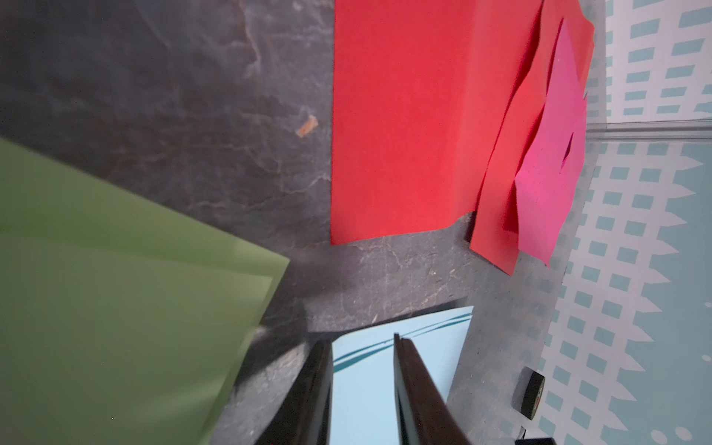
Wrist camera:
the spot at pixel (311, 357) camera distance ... 82 mm
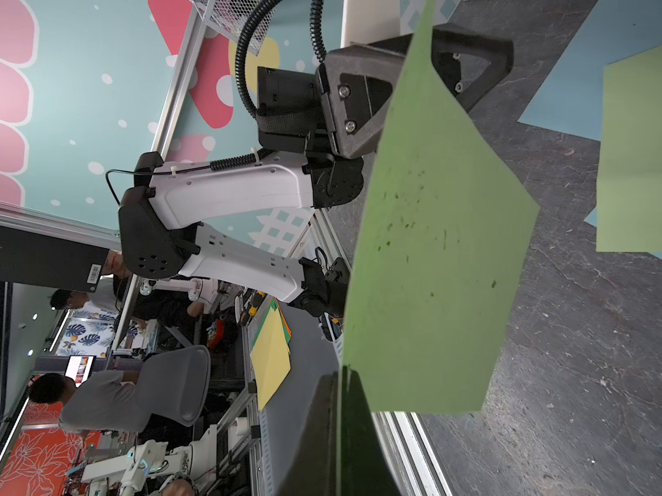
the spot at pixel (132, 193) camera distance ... 292 mm
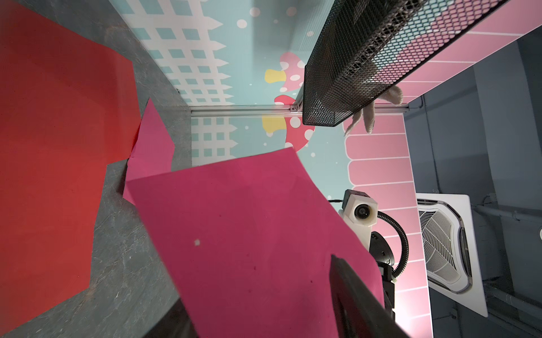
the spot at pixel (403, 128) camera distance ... 875 mm
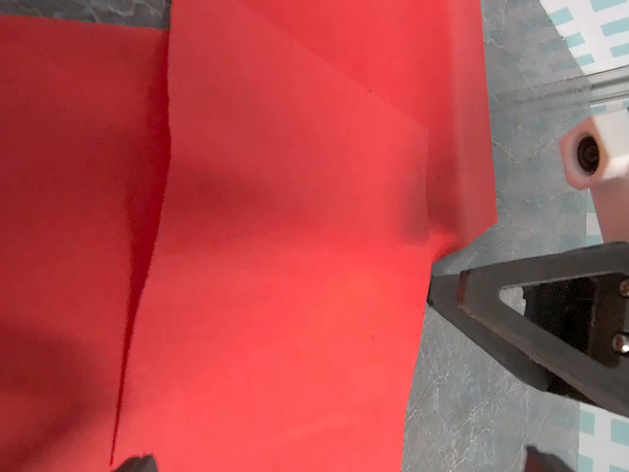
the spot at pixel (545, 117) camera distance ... 381 mm
